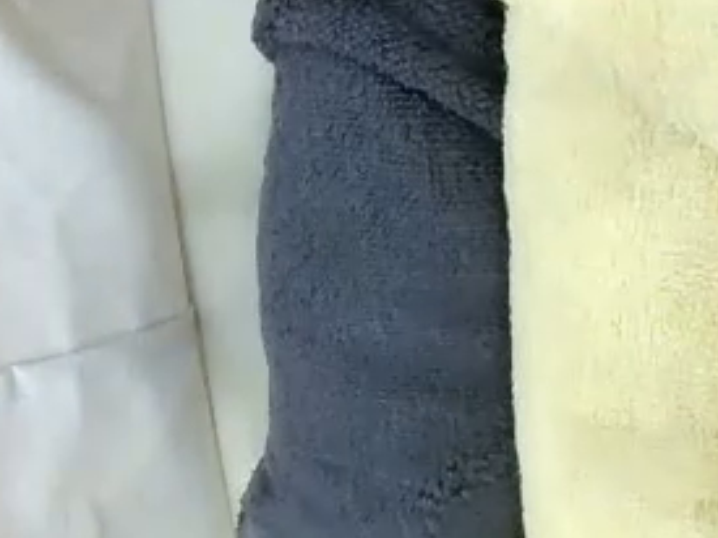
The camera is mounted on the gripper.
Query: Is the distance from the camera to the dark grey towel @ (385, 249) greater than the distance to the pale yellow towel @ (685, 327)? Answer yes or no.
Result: yes
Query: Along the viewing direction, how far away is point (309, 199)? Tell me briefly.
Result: It's roughly 212mm from the lens.
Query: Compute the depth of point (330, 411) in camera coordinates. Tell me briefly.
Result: About 221mm from the camera.
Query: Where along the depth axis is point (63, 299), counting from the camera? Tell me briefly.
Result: The camera is 266mm from point (63, 299).
